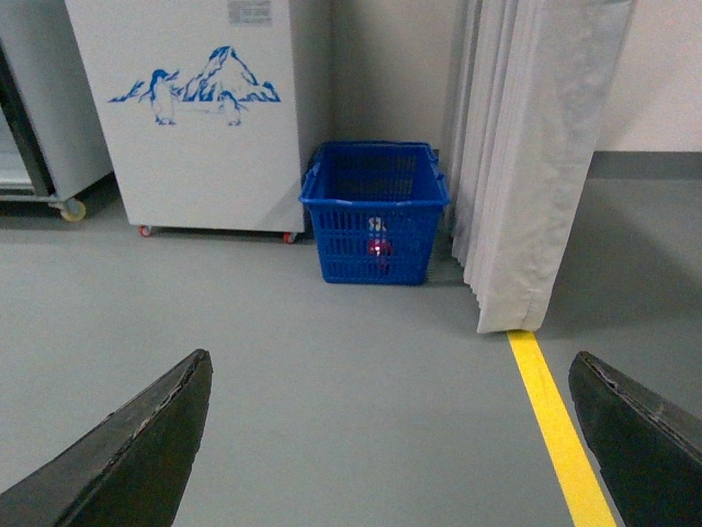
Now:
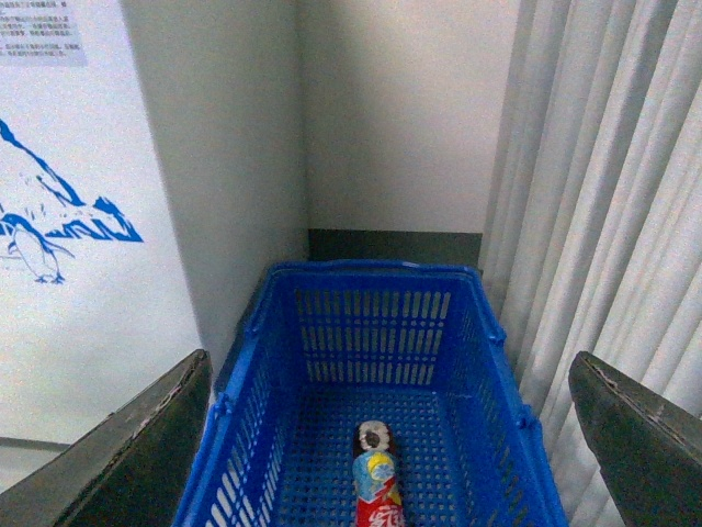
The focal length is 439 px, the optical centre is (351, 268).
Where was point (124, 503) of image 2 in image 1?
on the gripper
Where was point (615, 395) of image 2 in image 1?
on the gripper
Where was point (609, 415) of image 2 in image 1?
on the gripper
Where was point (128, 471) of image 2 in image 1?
on the gripper
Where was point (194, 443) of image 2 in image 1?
on the gripper
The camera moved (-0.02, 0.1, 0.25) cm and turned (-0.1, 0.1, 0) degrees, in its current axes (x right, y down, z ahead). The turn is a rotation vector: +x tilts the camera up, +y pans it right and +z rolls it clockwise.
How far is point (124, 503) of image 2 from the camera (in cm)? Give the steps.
In image 1: it moves with the camera, so can't triangulate
Estimated depth ≈ 6.9 cm
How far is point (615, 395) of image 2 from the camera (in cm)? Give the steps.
In image 1: it moves with the camera, so can't triangulate
Estimated depth ≈ 8.3 cm
